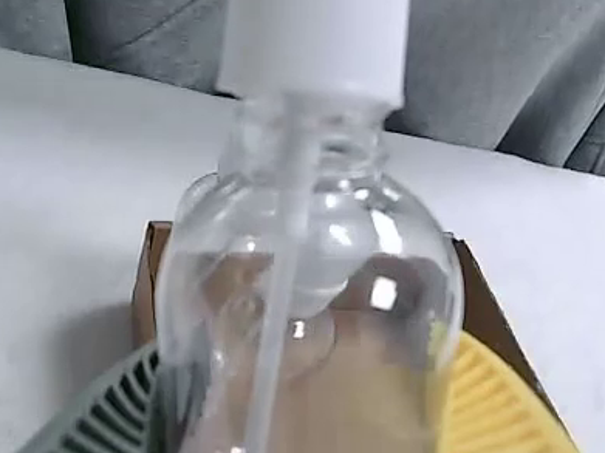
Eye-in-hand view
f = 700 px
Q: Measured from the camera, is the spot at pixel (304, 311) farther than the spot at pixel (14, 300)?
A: No.
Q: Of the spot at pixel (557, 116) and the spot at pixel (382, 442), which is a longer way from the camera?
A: The spot at pixel (557, 116).
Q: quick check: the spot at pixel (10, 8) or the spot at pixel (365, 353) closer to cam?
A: The spot at pixel (365, 353).
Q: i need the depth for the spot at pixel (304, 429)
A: 0.117 meters.
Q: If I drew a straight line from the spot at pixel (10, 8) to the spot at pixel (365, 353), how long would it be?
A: 0.402 meters.
